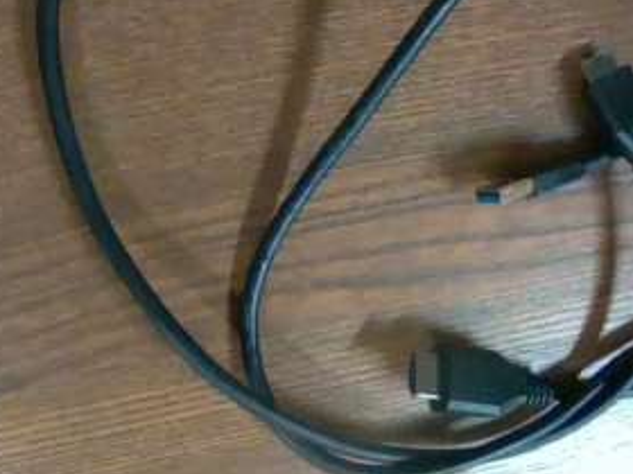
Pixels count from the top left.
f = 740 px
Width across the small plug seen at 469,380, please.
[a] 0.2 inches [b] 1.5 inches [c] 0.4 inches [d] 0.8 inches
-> d
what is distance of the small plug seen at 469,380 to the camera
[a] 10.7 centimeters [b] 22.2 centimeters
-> b
